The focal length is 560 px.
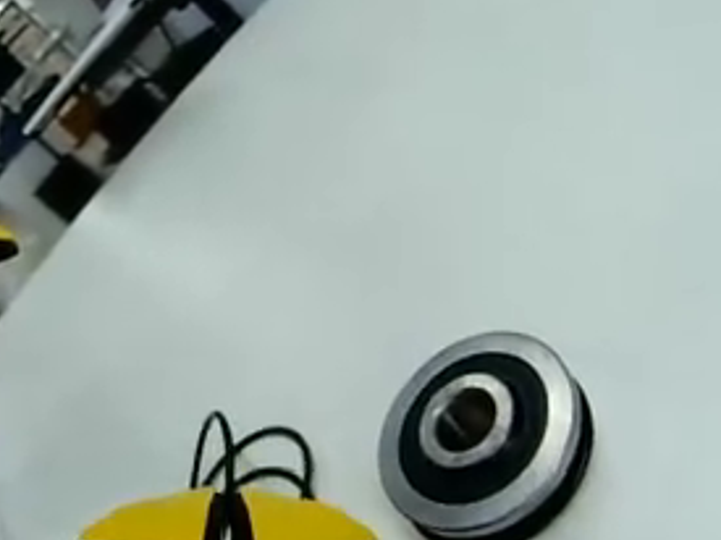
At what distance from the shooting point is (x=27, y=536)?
19.5 cm

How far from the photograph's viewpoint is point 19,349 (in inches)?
14.41

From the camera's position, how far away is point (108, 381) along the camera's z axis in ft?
0.80

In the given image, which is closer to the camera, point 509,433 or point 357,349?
point 509,433

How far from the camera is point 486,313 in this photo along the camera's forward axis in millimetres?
143

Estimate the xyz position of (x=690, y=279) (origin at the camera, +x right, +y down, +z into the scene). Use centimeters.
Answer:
(7.6, 0.4, 11.0)

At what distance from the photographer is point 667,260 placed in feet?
0.38

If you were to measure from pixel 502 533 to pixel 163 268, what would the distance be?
23.9 centimetres

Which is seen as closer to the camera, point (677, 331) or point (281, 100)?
point (677, 331)

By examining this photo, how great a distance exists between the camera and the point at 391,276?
0.17 m

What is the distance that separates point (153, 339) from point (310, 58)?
22.5 centimetres

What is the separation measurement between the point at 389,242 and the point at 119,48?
1.885ft

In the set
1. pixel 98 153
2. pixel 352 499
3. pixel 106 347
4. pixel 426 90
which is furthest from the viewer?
pixel 98 153

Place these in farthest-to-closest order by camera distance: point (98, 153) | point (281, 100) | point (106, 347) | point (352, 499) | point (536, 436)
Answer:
point (98, 153)
point (281, 100)
point (106, 347)
point (352, 499)
point (536, 436)

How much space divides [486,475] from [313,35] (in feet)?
1.22

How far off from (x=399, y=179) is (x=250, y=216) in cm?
9.1

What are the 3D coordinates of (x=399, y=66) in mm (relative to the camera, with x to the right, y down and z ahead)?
(23, -101, 266)

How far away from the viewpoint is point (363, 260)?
18.8 centimetres

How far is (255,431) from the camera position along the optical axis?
16.6cm

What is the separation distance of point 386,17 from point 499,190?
0.20 m

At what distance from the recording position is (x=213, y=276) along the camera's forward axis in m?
0.25

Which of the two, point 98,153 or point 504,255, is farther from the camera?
point 98,153

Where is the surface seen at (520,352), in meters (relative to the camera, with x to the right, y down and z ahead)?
(0.032, 0.016, 0.106)
